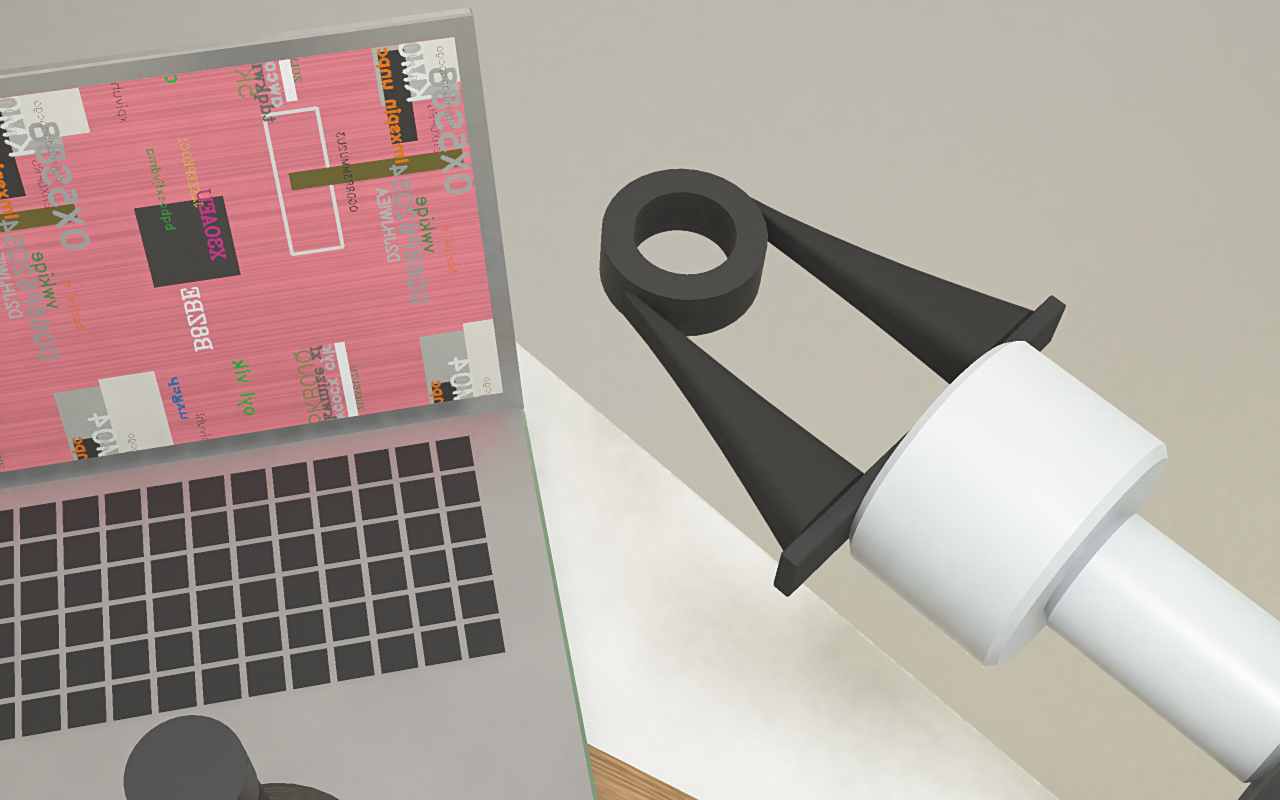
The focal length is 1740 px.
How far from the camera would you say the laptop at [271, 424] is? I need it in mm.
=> 803
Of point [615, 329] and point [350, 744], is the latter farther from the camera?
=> no
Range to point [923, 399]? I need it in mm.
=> 1754
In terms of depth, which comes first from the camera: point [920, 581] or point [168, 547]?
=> point [920, 581]
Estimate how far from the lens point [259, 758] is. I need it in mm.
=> 730
